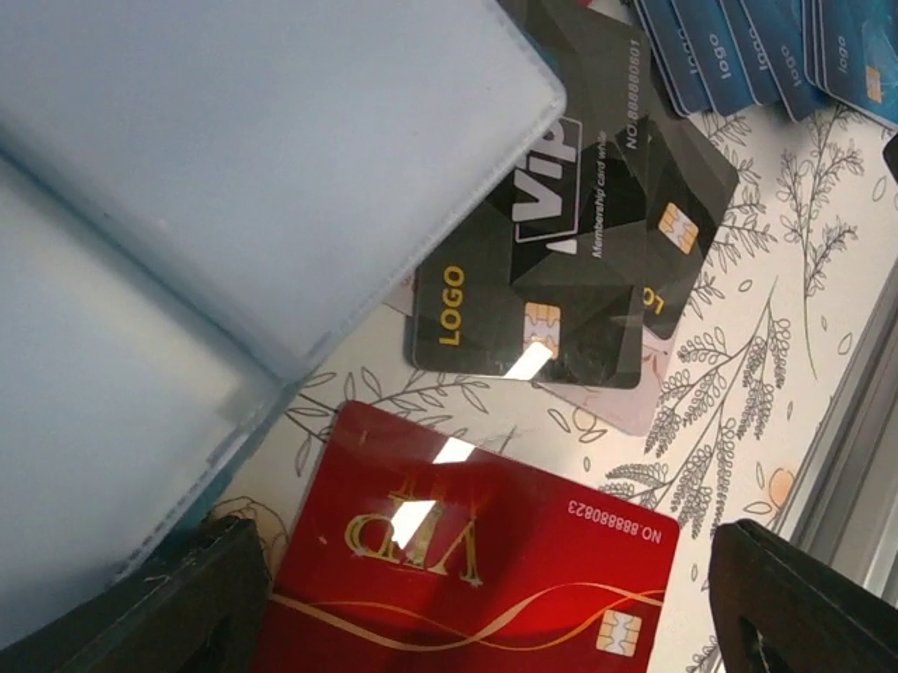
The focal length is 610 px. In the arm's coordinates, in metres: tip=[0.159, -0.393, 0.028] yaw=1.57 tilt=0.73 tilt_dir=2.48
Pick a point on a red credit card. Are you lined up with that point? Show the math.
Red credit card: pixel (467, 567)
Spot straight below the gripper: (434, 530)
Error right in the picture ≈ 0.007 m
Error up in the picture ≈ -0.008 m
Picture right, in the arm's axes = (cos(yaw), sin(yaw)) = (cos(1.57), sin(1.57)) = (0.001, 1.000)
Picture up, in the arm's axes = (-sin(yaw), cos(yaw)) = (-1.000, 0.001)
Move = error right · picture right + error up · picture up = 0.007 · (0.001, 1.000) + (-0.008) · (-1.000, 0.001) = (0.008, 0.007) m
Target = tip + move = (0.159, -0.393) + (0.008, 0.007) = (0.167, -0.386) m
Length of the move = √(0.008² + 0.007²) = 0.011 m
Lined up (within 0.02 m)? 0.011 < 0.02, so yes
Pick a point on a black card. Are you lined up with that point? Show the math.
Black card: pixel (529, 281)
Spot straight below the gripper: (434, 530)
Error right in the picture ≈ 0.019 m
Error up in the picture ≈ 0.048 m
Picture right, in the arm's axes = (cos(yaw), sin(yaw)) = (cos(1.57), sin(1.57)) = (0.001, 1.000)
Picture up, in the arm's axes = (-sin(yaw), cos(yaw)) = (-1.000, 0.001)
Move = error right · picture right + error up · picture up = 0.019 · (0.001, 1.000) + 0.048 · (-1.000, 0.001) = (-0.048, 0.019) m
Target = tip + move = (0.159, -0.393) + (-0.048, 0.019) = (0.111, -0.374) m
Length of the move = √((-0.048)² + 0.019²) = 0.052 m
Lined up (within 0.02 m)? 0.052 ≥ 0.02, so no
